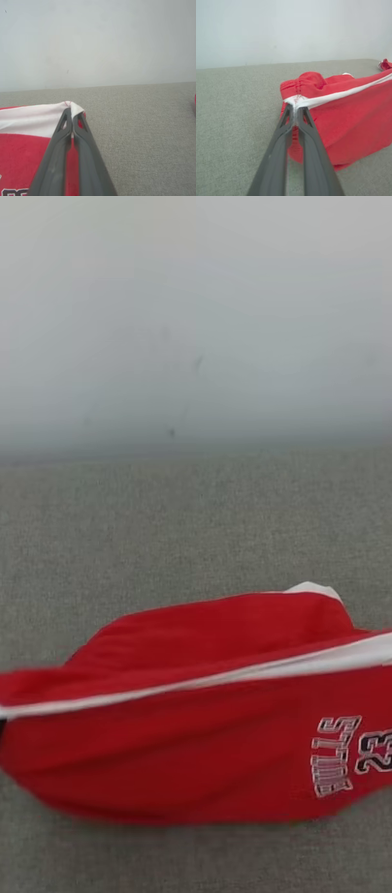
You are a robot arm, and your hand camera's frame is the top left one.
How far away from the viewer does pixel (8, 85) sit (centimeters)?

That's 55.5 centimeters.

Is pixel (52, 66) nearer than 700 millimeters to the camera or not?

yes

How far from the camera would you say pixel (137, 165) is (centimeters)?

That's 17.8 centimeters.

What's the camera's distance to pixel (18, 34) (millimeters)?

Close to 435 millimeters.

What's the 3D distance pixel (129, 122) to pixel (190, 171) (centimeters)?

Straight line: 9.9 centimeters.

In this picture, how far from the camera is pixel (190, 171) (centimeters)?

Close to 17.3 centimeters.

